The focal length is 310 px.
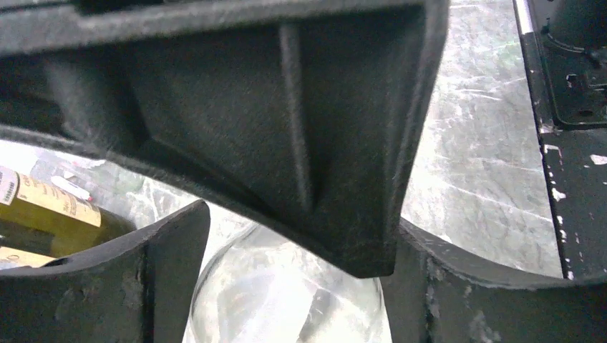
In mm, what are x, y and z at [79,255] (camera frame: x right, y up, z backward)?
(-61, -23, -84)

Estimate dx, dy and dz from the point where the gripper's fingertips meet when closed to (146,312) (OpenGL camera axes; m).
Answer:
(-0.039, -0.023, 0.060)

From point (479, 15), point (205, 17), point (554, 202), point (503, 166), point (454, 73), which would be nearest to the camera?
point (205, 17)

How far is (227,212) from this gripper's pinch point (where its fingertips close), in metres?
0.197

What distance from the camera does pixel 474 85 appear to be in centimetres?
30.1

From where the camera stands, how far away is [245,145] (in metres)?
0.061

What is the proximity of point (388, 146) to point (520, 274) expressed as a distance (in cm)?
4.6

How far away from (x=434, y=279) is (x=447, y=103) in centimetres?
26.3

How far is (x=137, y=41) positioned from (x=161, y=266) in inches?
2.89

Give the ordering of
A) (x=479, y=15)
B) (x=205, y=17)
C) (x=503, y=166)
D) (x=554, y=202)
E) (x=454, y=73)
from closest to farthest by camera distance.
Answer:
(x=205, y=17) → (x=554, y=202) → (x=503, y=166) → (x=454, y=73) → (x=479, y=15)

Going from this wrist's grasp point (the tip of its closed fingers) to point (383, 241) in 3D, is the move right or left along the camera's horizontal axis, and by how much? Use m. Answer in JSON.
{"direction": "right", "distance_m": 0.027}

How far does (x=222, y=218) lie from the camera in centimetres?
33.0

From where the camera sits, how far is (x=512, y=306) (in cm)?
5.3

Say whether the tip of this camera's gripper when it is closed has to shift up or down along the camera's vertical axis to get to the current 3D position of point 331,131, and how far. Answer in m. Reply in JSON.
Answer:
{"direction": "up", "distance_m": 0.026}

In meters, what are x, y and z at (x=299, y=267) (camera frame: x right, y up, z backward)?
(-0.003, -0.082, -0.267)

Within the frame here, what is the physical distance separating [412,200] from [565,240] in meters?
0.107

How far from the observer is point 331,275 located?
0.845 feet

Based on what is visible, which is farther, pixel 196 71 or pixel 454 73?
pixel 454 73

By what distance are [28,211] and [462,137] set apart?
38.2 cm

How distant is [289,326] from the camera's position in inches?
9.80

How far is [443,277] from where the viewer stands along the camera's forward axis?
0.253 ft

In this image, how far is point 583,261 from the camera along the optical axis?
8.19 inches

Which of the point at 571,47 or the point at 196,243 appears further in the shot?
the point at 571,47

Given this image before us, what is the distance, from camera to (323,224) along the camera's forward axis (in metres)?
0.076

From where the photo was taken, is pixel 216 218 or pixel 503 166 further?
pixel 216 218

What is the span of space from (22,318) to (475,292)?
3.33 inches

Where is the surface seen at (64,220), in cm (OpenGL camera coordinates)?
(-22.0, -4.4, -28.2)
